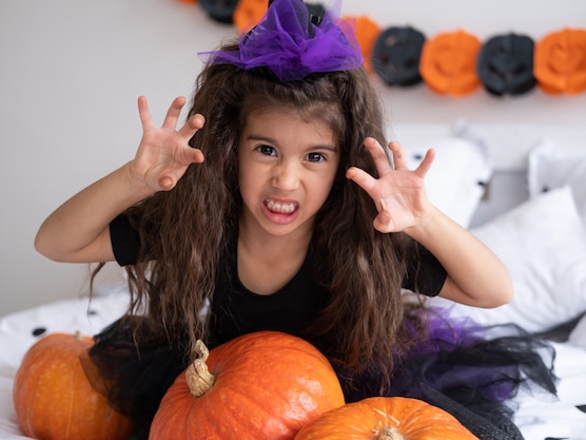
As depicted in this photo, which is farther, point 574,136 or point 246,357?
point 574,136

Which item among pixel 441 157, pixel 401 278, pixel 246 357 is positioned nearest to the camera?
pixel 246 357

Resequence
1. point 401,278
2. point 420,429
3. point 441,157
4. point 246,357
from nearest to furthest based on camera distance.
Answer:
1. point 420,429
2. point 246,357
3. point 401,278
4. point 441,157

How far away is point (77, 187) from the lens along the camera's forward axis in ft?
8.74

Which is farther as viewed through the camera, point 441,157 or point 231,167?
point 441,157

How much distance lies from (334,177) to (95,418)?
0.55 m

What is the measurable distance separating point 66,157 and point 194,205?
166 centimetres

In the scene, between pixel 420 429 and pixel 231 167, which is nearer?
pixel 420 429

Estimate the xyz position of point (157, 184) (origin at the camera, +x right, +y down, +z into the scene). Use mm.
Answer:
(-197, -52, 1035)

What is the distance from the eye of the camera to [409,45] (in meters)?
2.13

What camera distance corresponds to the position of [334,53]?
1.03 metres

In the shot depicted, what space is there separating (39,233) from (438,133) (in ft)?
4.17

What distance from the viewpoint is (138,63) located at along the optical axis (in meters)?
2.55

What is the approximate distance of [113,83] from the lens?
258 cm

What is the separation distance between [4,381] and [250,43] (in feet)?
2.64

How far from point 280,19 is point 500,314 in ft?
3.07

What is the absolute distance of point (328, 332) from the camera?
1.19 m

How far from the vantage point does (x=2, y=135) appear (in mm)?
2694

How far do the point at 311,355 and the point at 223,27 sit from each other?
65.4 inches

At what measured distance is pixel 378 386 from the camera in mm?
1116

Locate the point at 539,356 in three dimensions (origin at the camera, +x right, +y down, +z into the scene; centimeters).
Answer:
(45, 25, 129)

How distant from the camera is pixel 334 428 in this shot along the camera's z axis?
2.66 feet

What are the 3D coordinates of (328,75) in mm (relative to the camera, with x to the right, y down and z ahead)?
(54, -219, 1075)
